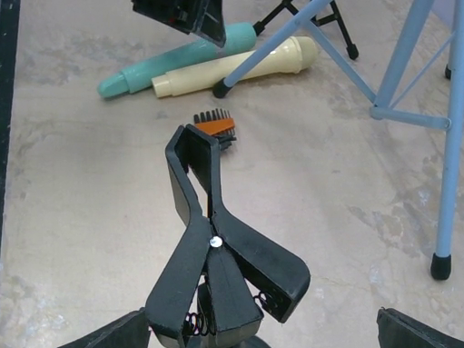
The approach-axis offset between the TCP and the light-blue tripod at [448, 123] is 0.238m.
To be in line with the light-blue tripod at [448, 123], the fingertips should slide 0.167m to the right.
